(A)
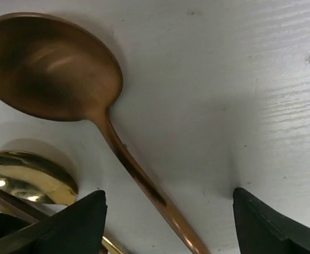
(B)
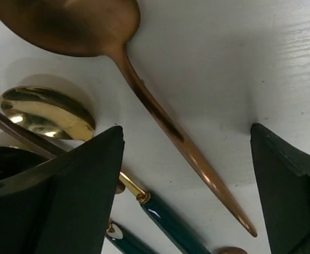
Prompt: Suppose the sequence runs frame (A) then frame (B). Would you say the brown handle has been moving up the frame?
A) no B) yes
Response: B

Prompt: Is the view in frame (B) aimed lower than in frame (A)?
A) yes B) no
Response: A

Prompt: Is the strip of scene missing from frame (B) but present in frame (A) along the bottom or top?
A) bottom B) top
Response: B

